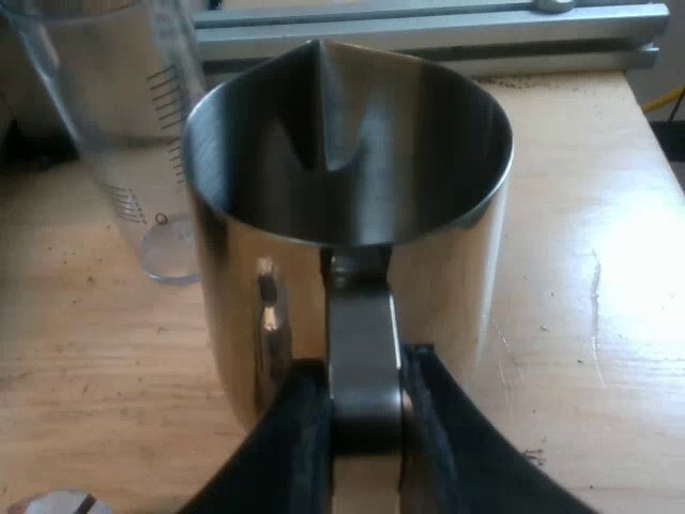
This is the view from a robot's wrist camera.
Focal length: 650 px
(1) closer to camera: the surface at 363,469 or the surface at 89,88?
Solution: The surface at 363,469.
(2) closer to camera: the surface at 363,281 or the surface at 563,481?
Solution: The surface at 363,281.
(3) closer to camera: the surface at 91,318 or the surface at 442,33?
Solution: The surface at 91,318.
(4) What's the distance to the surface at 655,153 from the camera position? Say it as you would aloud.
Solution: Thirty centimetres.
